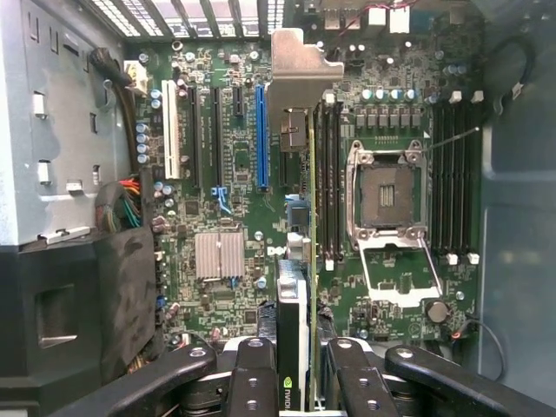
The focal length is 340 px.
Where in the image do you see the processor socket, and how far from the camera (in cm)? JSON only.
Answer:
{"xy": [390, 191], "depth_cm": 32.2}

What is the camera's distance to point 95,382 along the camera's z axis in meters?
0.209

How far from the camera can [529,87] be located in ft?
0.868

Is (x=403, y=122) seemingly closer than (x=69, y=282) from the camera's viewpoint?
No

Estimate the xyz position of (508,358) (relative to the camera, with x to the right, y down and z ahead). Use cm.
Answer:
(19.9, 12.6, 29.1)

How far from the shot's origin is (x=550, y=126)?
0.807 ft

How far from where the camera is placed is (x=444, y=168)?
12.59 inches

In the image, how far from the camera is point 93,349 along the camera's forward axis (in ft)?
0.676

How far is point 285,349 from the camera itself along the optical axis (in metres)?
0.123

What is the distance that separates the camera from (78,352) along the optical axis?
0.199m

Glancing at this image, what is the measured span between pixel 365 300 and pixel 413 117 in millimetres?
178

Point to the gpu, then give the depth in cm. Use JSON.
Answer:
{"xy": [293, 347], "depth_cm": 12.3}

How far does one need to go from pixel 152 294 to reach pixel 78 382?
9.9 cm

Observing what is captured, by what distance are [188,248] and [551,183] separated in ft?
0.974

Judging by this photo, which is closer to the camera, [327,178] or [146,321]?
[146,321]

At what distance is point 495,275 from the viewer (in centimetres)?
30.6

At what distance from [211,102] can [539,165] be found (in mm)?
271

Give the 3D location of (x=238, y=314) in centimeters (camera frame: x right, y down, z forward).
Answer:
(-3.7, 9.8, 32.9)
